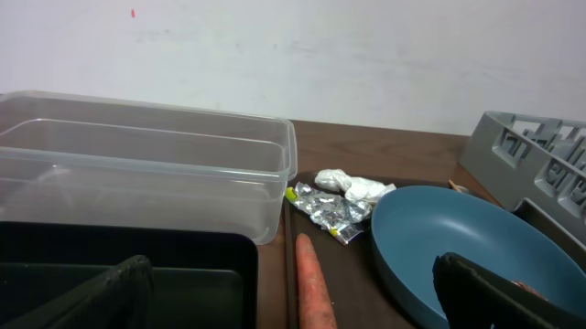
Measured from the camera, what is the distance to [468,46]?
57.5cm

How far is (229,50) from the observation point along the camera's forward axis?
53.7 centimetres

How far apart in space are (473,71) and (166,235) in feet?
2.104

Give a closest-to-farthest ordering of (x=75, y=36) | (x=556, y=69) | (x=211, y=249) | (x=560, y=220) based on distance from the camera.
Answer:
(x=211, y=249), (x=560, y=220), (x=75, y=36), (x=556, y=69)

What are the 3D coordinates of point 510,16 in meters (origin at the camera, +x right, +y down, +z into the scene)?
(0.405, -0.279, 0.555)

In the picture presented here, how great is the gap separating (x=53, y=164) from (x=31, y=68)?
1.388 feet

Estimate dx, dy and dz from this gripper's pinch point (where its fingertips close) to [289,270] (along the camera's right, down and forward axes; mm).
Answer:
(-4, 68, 191)

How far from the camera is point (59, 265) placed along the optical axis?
260 mm

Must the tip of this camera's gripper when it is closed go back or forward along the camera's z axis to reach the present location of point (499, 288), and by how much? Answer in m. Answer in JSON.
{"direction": "back", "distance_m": 0.027}

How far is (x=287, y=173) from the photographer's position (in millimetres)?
266

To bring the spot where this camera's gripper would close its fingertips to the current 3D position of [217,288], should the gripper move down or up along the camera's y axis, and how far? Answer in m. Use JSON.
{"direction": "down", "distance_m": 0.076}

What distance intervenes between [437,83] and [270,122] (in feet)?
1.387

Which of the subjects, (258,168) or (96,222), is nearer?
(96,222)

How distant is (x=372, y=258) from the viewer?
31.7cm

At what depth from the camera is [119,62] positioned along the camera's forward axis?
529mm

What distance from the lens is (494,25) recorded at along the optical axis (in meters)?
0.560

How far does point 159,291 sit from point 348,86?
48.5cm

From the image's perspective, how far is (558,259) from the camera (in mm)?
296

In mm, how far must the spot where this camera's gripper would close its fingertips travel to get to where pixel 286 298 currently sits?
191

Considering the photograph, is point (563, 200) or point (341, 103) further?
point (341, 103)

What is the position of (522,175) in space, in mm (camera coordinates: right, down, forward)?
(326, 16, 423)

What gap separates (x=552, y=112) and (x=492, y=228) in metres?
0.519

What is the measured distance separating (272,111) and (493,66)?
18.15 inches

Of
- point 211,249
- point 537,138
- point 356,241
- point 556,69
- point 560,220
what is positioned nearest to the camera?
point 211,249

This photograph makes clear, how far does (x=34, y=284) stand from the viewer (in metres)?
0.243

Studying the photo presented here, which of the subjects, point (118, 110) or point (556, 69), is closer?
point (118, 110)

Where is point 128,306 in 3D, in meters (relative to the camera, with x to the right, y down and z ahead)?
(-0.047, 0.040, 0.083)
